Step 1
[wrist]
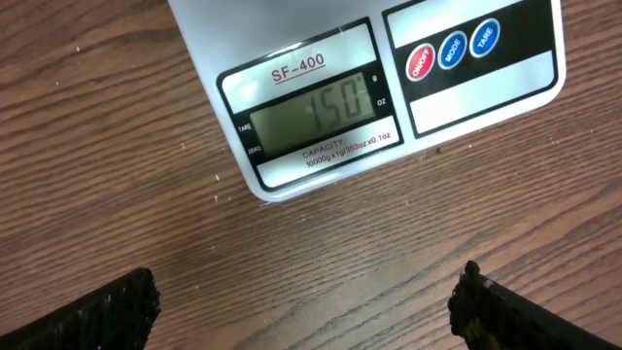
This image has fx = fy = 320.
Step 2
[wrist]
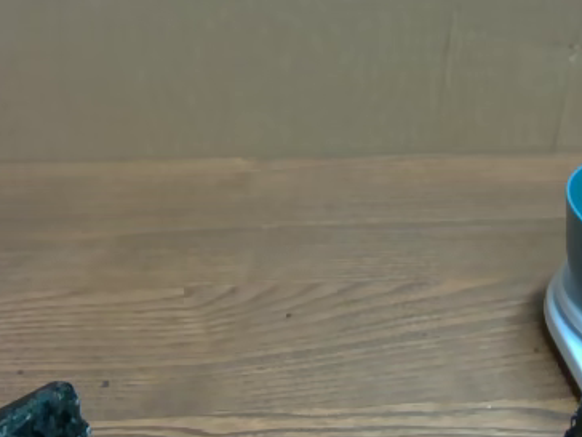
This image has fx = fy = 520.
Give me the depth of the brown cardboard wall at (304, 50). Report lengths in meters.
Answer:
~0.566 m.
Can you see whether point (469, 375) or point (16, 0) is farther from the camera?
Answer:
Point (16, 0).
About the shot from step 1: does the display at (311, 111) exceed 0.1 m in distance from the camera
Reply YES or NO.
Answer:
YES.
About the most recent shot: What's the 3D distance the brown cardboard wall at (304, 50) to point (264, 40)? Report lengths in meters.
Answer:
~0.044 m.
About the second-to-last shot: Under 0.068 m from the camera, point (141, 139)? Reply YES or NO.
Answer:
NO.
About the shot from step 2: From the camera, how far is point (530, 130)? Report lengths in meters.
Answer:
~0.597 m.
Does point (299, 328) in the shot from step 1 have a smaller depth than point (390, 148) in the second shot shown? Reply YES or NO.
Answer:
YES.
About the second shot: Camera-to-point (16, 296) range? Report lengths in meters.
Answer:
~0.409 m.
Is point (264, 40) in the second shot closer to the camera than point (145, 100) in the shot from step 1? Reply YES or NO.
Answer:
NO.
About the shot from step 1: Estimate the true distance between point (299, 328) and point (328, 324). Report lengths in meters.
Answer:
~0.017 m.
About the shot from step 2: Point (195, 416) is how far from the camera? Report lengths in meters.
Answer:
~0.299 m.
